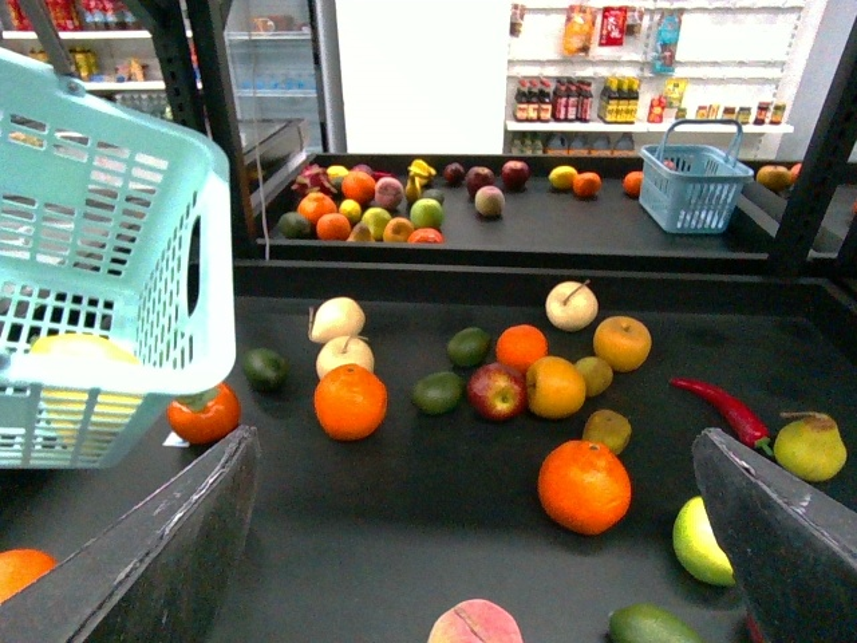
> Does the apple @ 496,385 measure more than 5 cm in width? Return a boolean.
True
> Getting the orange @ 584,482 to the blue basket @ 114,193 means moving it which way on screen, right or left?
Left
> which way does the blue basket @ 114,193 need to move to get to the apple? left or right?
Right
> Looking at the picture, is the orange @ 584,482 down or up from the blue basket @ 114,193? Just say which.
Down
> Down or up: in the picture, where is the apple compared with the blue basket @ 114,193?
Down
